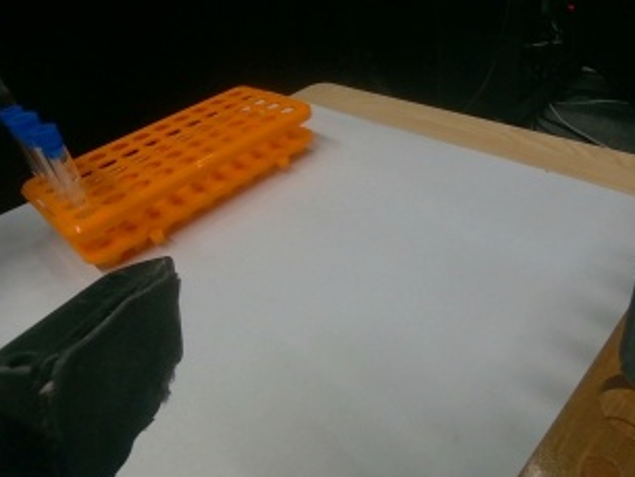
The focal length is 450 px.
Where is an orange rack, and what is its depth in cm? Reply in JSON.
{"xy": [161, 173], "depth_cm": 37.5}
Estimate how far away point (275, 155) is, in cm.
42.9
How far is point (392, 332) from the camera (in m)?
0.28
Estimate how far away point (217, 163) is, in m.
0.38
